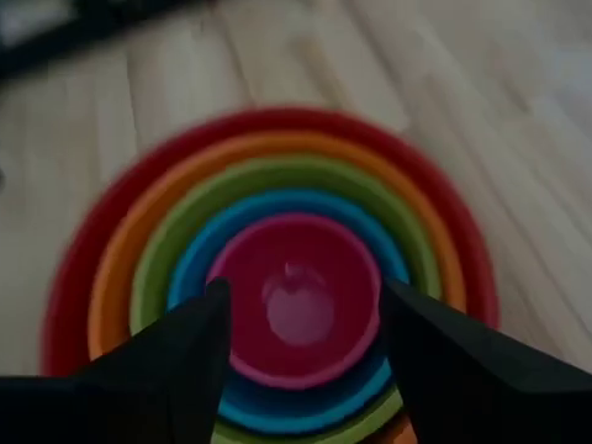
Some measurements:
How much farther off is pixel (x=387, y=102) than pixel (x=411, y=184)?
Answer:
About 14.8 centimeters
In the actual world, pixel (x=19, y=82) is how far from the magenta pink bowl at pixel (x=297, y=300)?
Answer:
About 51.8 centimeters
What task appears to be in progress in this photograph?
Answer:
The gripper appears to be positioned over a set of colourful bowls, possibly to stack or unstack them.
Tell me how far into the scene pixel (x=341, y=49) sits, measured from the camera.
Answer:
About 43.9 centimeters
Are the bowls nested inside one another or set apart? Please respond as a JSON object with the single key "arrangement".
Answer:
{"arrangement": "nested"}
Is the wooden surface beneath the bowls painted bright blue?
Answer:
No, it is light brown wood.
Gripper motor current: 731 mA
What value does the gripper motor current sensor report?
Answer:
The gripper motor current sensor reports 731 mA.
